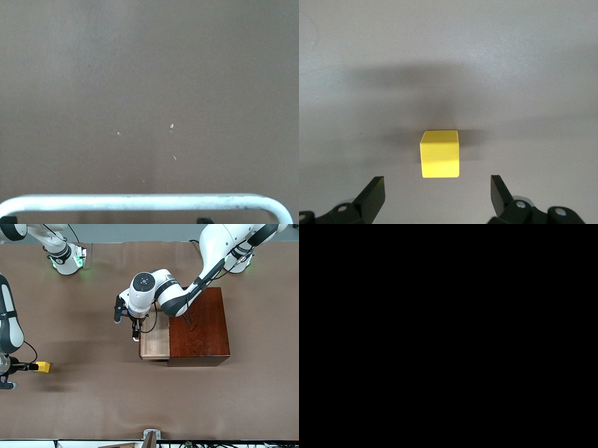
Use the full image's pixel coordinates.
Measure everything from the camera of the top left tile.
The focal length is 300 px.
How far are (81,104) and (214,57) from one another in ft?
0.479

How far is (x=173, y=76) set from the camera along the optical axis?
12.43 inches

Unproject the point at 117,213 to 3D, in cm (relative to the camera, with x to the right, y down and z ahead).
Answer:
(-3.3, 10.4, 30.7)

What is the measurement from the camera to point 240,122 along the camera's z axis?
31.7 centimetres

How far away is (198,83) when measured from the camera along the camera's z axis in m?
0.316

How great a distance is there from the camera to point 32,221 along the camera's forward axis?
0.994 ft

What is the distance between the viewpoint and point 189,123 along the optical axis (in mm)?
314

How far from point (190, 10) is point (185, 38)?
1.15 inches

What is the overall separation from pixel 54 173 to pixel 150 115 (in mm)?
117

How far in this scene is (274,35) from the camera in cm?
32.2

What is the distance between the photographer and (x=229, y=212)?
1.024 ft

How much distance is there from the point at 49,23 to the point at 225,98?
198mm

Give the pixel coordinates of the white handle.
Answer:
(139, 202)

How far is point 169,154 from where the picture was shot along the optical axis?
1.024 feet

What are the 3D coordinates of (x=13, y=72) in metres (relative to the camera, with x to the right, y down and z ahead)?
(-0.143, -0.041, 0.309)
